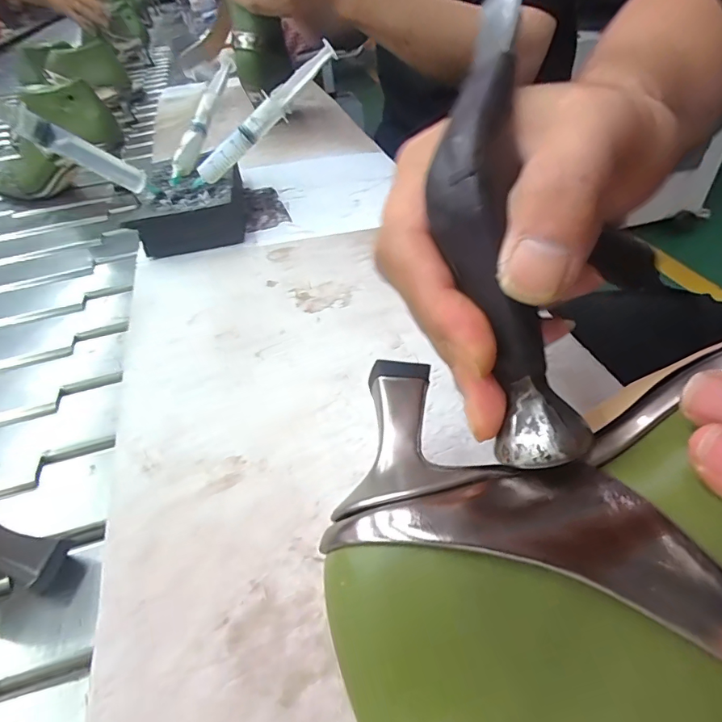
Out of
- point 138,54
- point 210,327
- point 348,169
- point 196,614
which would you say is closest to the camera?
point 196,614

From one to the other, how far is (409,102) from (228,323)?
0.745 m

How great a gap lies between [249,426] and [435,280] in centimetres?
13.0

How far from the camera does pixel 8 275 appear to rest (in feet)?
1.589

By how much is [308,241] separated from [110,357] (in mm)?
179

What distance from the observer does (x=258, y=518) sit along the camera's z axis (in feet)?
0.629

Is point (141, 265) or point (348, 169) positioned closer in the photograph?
point (141, 265)

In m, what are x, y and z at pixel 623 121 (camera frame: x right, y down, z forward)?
(0.073, -0.067, 0.129)

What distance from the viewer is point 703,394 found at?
0.414 feet

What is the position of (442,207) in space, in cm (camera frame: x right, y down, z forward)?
(2.4, -4.6, 13.7)

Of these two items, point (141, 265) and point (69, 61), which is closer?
point (141, 265)

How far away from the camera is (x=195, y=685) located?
15.0 cm

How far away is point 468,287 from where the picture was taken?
141 millimetres

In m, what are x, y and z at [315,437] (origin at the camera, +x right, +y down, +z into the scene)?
(-0.022, 0.036, 0.219)

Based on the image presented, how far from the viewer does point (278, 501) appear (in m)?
0.197

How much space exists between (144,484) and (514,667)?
167 mm

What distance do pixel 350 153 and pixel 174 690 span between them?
0.487 meters

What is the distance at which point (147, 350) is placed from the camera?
0.914ft

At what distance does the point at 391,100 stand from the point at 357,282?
2.233 ft

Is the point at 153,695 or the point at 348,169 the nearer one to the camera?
the point at 153,695

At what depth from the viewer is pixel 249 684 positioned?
149mm

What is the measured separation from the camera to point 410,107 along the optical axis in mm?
859

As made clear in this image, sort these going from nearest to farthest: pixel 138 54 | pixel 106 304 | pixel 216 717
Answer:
pixel 216 717, pixel 106 304, pixel 138 54
